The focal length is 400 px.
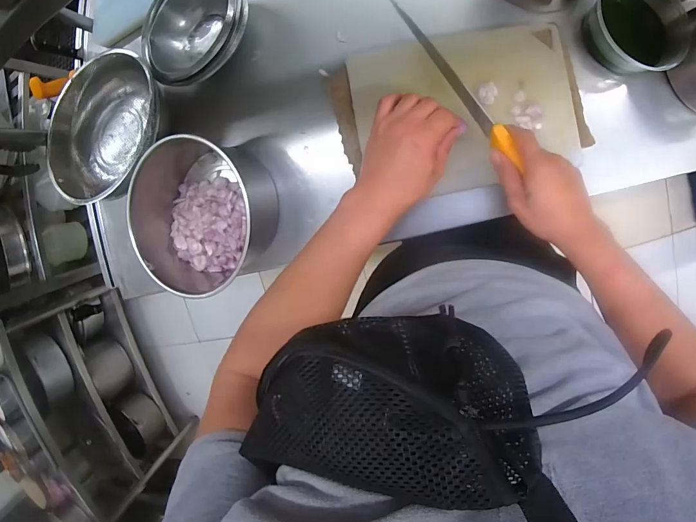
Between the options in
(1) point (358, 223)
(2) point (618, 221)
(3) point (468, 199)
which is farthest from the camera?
(2) point (618, 221)

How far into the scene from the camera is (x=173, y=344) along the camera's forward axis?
5.309 ft

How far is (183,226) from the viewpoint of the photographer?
55.6 cm

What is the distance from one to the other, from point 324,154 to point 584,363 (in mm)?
414

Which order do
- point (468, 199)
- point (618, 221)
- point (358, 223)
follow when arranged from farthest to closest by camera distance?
point (618, 221) > point (468, 199) > point (358, 223)

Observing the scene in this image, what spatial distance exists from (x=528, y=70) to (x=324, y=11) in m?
0.302

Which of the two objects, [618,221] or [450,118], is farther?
[618,221]

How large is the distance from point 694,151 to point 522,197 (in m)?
0.348

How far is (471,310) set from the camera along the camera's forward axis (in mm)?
316

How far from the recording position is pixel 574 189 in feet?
1.192

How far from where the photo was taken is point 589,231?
1.156ft

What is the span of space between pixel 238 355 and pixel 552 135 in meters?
0.459

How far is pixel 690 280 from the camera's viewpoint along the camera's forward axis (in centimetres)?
119.4

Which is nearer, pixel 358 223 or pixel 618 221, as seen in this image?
pixel 358 223

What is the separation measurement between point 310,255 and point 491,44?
13.87 inches

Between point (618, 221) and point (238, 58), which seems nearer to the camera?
point (238, 58)

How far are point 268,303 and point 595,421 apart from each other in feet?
1.008

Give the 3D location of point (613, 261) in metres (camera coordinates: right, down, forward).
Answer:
(0.262, 0.006, 0.336)

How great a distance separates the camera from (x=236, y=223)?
21.69 inches

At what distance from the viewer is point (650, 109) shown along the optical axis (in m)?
0.421

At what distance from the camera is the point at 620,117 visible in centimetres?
44.2

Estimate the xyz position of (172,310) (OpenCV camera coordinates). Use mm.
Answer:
(-763, 220, 1588)

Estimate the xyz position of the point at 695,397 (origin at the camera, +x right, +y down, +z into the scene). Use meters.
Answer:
(0.328, 0.154, 0.268)
